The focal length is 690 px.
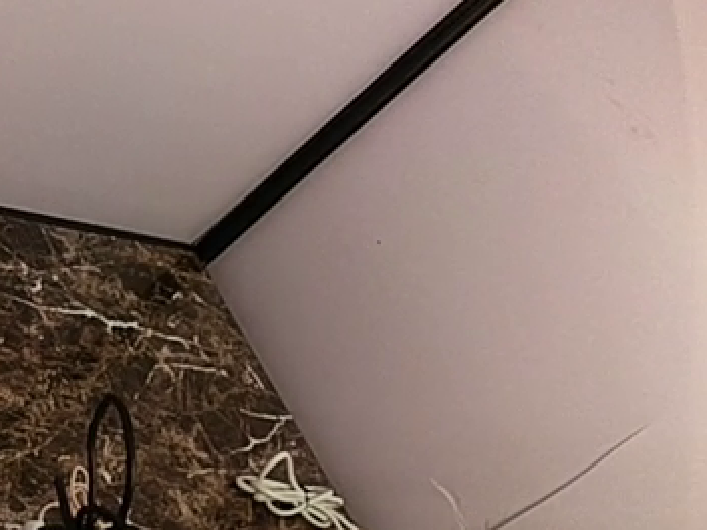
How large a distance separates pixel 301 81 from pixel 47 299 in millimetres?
449

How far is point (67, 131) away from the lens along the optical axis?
716 millimetres

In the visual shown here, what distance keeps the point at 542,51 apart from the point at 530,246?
0.28m

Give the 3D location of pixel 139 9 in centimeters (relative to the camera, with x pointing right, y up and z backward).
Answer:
(-20.8, 26.1, -64.2)

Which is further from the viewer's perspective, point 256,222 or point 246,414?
point 256,222

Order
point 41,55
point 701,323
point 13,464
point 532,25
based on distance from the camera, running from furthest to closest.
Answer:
point 532,25 → point 701,323 → point 41,55 → point 13,464

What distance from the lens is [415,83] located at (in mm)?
1024

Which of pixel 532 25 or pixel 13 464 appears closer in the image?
pixel 13 464

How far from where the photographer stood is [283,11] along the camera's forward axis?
2.547ft

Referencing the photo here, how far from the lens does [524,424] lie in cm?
90.7

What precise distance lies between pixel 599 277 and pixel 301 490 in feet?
1.55

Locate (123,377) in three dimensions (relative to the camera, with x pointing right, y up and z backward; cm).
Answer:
(-24.2, -12.0, -69.8)

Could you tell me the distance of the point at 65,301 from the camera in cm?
69.9

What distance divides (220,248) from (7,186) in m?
0.44

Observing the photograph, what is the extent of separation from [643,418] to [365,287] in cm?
44.0

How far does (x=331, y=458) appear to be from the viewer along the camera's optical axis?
1014 millimetres

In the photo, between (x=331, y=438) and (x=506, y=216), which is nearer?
(x=506, y=216)

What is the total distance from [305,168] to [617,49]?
50.3 cm

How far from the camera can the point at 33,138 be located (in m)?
0.69

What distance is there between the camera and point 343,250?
3.425 ft

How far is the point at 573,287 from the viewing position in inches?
35.50

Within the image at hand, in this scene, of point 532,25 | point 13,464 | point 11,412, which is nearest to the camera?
point 13,464

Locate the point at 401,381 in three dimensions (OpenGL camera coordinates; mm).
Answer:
(71, -166, -985)
